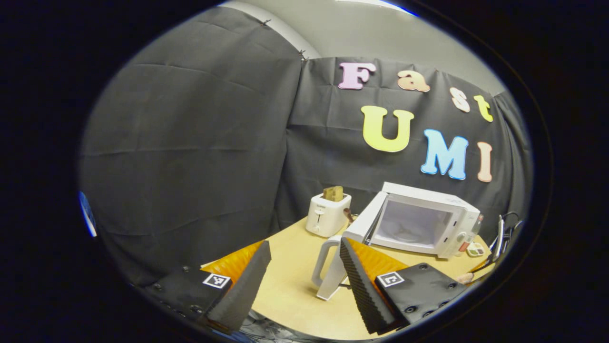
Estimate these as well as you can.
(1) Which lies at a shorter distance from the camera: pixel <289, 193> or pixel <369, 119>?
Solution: Pixel <369, 119>.
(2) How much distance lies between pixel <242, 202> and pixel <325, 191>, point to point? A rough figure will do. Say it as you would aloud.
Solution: Forty-nine centimetres.
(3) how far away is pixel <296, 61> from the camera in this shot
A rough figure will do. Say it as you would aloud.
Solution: Ninety-one centimetres.
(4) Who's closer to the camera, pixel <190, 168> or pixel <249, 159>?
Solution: Pixel <190, 168>.
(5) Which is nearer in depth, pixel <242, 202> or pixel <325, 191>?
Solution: Pixel <325, 191>.
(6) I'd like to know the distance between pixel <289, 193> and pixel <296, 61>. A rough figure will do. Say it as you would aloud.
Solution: One hundred twenty-one centimetres.
